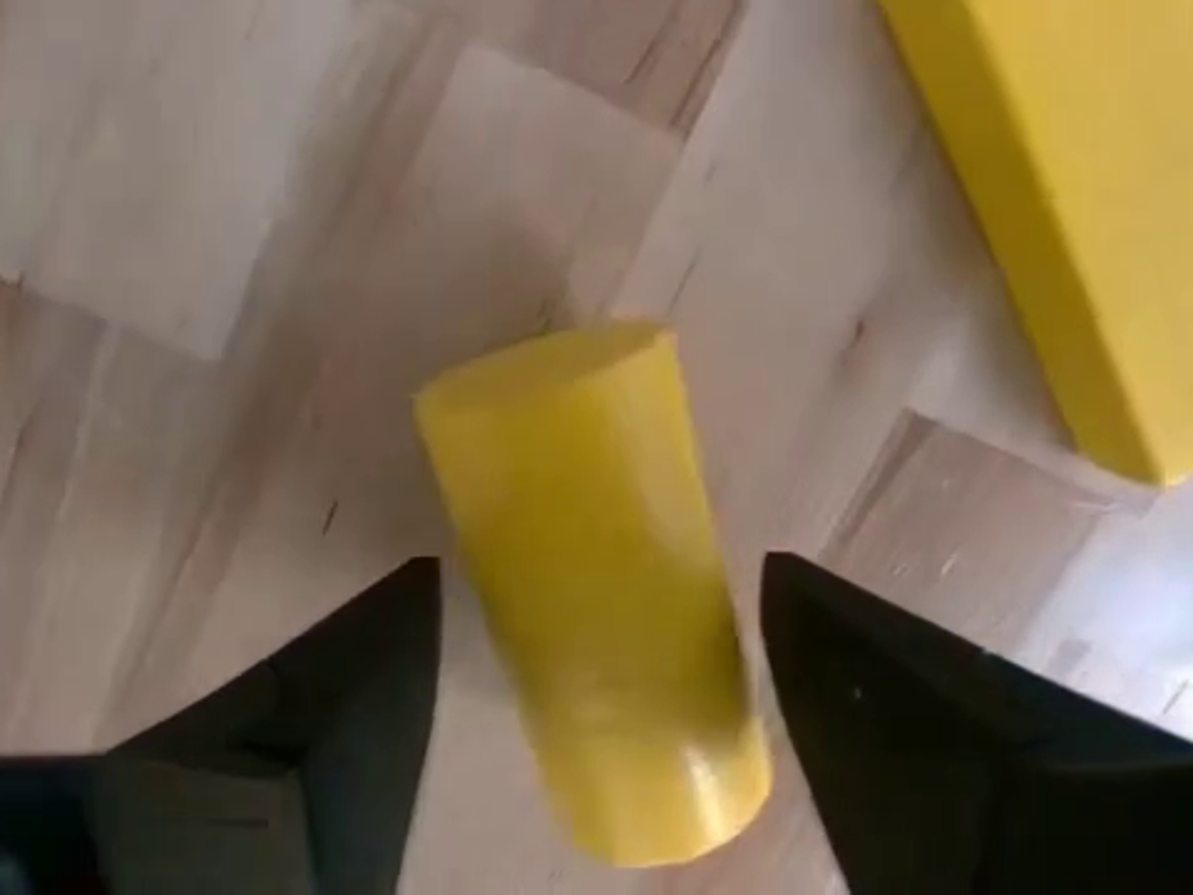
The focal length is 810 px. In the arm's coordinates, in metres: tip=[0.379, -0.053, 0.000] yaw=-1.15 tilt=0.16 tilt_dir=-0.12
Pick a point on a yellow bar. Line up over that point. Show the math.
Yellow bar: pixel (1079, 227)
Where the gripper would land: (611, 587)
Error right in the image ≈ 0.055 m
Error up in the image ≈ 0.048 m
Image right, in the arm's axes = (cos(yaw), sin(yaw)) = (cos(-1.15), sin(-1.15)) = (0.408, -0.913)
Image up, in the arm's axes = (-sin(yaw), cos(yaw)) = (0.913, 0.408)
Move = error right × image right + error up × image up = 0.055 × (0.408, -0.913) + 0.048 × (0.913, 0.408) = (0.066, -0.031) m
Goal = tip + move = (0.379, -0.053) + (0.066, -0.031) = (0.445, -0.084) m
Length of the move = √(0.066² + (-0.031)²) = 0.073 m
Lined up to begin with (within 0.02 m)? 0.073 ≥ 0.02, so no
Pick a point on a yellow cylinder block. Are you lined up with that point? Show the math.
Yellow cylinder block: pixel (595, 597)
Where the gripper would land: (611, 587)
Error right in the image ≈ -0.006 m
Error up in the image ≈ 0.009 m
Image right, in the arm's axes = (cos(yaw), sin(yaw)) = (cos(-1.15), sin(-1.15)) = (0.408, -0.913)
Image up, in the arm's axes = (-sin(yaw), cos(yaw)) = (0.913, 0.408)
Move = error right × image right + error up × image up = -0.006 × (0.408, -0.913) + 0.009 × (0.913, 0.408) = (0.006, 0.009) m
Goal = tip + move = (0.379, -0.053) + (0.006, 0.009) = (0.385, -0.044) m
Length of the move = √(0.006² + 0.009²) = 0.011 m
Lined up (within 0.02 m)? 0.011 < 0.02, so yes
